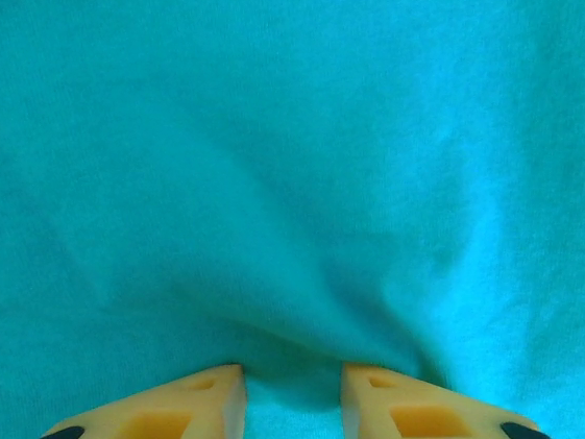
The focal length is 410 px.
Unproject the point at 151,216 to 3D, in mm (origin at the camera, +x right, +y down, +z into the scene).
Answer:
(-27, -1, 79)

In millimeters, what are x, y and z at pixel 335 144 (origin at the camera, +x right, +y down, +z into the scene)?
(8, -15, 82)

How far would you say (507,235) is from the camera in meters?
0.092

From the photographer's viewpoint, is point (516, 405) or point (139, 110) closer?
point (139, 110)

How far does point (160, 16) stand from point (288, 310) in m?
0.061

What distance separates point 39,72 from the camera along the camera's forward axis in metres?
0.072

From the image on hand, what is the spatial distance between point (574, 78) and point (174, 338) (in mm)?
100

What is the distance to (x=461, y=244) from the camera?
87mm

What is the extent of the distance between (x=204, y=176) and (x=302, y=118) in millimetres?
22

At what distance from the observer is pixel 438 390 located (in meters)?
0.074

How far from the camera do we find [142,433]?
0.069m

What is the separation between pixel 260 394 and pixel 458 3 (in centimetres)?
9.2

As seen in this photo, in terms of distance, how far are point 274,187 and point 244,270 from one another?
18 millimetres

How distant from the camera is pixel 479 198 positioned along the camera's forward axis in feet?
0.287

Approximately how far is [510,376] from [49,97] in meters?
0.116

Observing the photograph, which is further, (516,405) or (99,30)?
(516,405)

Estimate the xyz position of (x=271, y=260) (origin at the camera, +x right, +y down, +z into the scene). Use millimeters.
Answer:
(-4, 8, 84)

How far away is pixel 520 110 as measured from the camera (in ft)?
0.287

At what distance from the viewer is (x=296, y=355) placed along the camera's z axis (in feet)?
0.293

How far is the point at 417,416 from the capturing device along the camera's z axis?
0.070m
